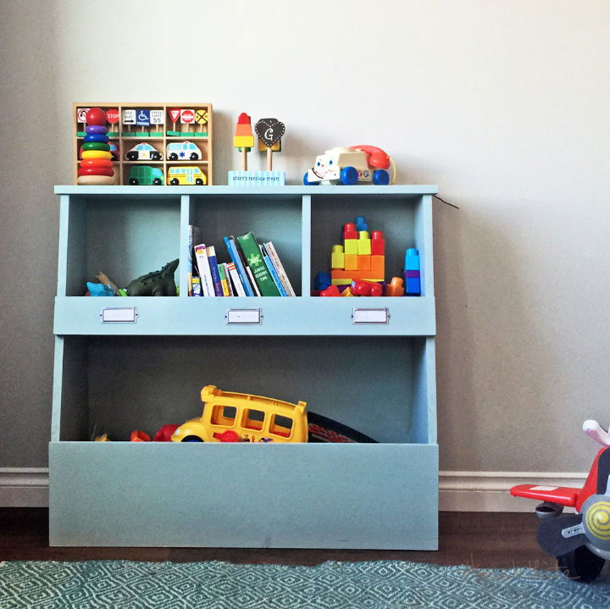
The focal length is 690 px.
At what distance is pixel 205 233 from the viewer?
2.11 meters

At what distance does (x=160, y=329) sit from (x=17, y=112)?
0.86 m

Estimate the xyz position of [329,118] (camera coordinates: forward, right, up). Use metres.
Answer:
(2.11, 0.07, 0.57)

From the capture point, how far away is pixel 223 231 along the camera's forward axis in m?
2.11

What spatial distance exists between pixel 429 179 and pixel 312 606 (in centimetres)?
127

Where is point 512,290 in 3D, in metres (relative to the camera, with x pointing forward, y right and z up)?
(2.13, 0.64, 0.04)

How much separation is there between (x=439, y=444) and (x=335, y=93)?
1.13 m

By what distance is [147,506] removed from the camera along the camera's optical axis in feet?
6.02

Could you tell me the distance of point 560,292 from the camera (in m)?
2.13

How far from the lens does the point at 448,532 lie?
1953 millimetres

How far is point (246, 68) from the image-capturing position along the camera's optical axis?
211 cm

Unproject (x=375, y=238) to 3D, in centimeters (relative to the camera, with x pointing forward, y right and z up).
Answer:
(196, 20, 19)

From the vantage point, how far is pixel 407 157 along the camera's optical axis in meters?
2.12

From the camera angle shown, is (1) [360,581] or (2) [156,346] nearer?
(1) [360,581]

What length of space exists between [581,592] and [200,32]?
1837 mm

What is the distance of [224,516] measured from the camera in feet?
6.01

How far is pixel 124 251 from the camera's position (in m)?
2.12

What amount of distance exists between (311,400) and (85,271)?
31.1 inches

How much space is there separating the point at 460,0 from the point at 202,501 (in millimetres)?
1651

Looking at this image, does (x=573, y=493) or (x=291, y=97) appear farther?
(x=291, y=97)

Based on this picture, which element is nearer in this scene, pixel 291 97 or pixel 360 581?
pixel 360 581
